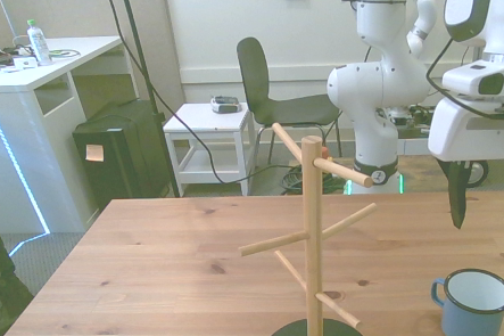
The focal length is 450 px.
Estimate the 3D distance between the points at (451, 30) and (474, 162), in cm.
18.0
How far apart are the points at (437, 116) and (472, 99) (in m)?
0.047
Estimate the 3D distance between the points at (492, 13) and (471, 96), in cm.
10.4
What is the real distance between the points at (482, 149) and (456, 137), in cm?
4.4
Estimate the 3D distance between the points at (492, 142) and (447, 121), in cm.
7.4
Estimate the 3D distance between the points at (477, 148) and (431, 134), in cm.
5.9
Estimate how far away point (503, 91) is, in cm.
51.5
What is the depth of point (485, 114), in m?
0.542
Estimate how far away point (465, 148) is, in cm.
55.1
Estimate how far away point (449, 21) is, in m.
0.588
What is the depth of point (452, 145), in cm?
54.4
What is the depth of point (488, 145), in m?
0.559
